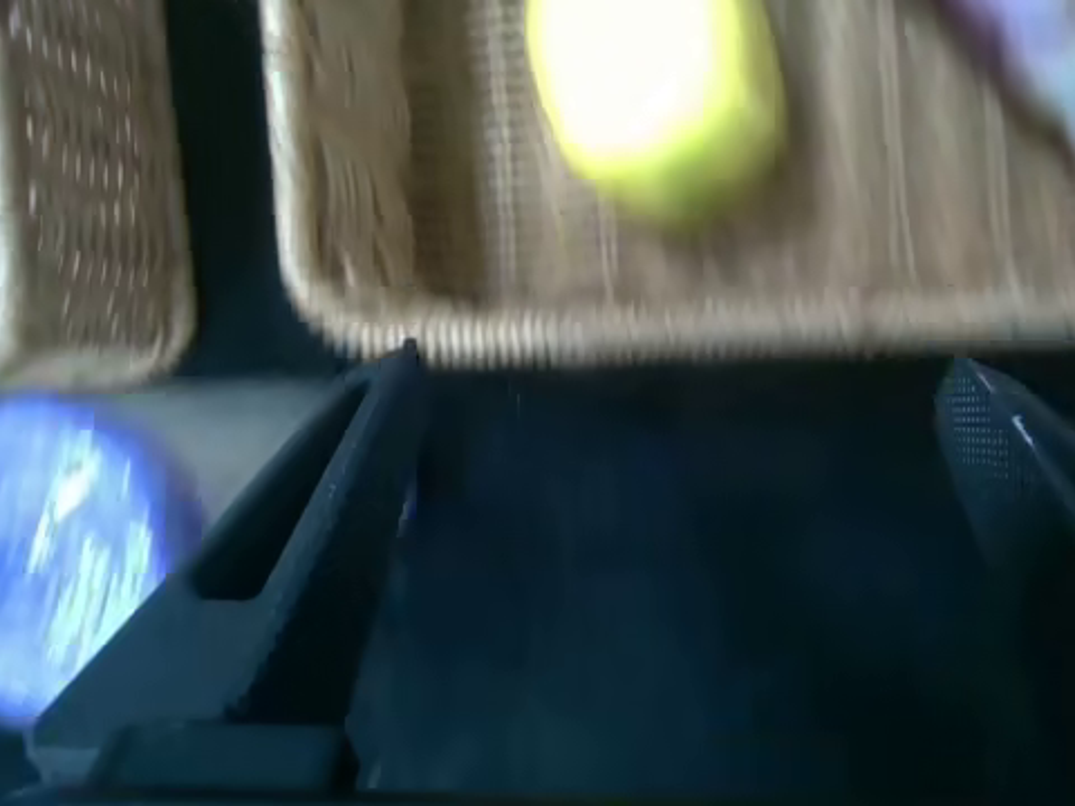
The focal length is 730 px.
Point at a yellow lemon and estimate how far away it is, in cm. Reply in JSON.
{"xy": [655, 68], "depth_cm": 16.5}
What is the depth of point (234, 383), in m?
0.246
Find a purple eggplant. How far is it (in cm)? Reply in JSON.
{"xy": [1038, 36], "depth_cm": 18.3}
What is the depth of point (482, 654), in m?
0.243
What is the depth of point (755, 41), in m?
0.172
